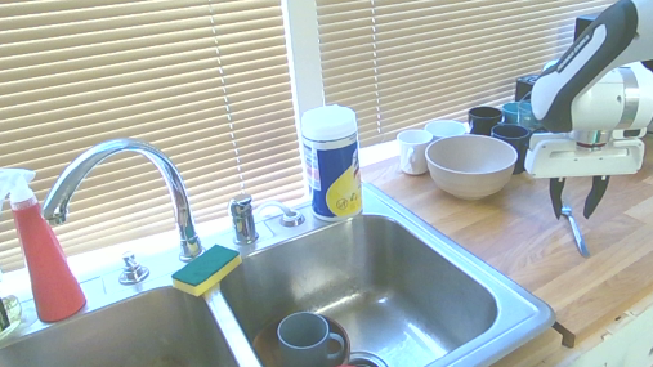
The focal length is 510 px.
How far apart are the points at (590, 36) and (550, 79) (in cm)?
10.4
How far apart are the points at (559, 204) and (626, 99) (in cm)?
27.8
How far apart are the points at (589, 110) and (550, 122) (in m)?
0.054
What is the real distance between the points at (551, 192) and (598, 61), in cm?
37.1
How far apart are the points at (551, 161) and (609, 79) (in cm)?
20.4
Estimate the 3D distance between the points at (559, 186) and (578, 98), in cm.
26.4
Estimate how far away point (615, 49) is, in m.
0.589
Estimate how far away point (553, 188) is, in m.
0.914
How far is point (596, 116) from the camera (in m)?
0.721
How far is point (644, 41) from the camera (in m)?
0.565
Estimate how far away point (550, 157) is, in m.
0.879
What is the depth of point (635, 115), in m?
0.718
